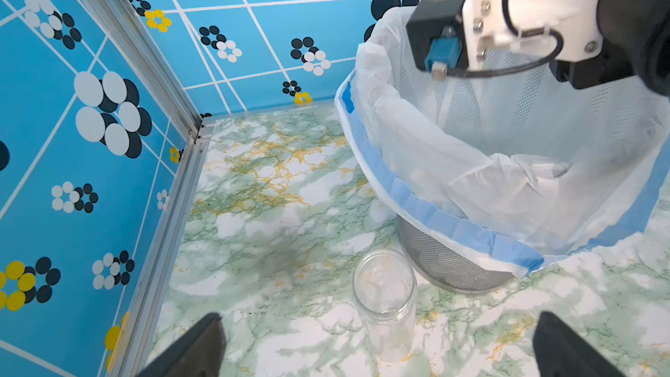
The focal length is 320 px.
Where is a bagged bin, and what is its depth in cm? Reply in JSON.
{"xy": [522, 168], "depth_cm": 19.3}
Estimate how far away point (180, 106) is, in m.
0.610
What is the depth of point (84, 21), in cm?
44.2
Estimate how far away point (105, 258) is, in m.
0.433
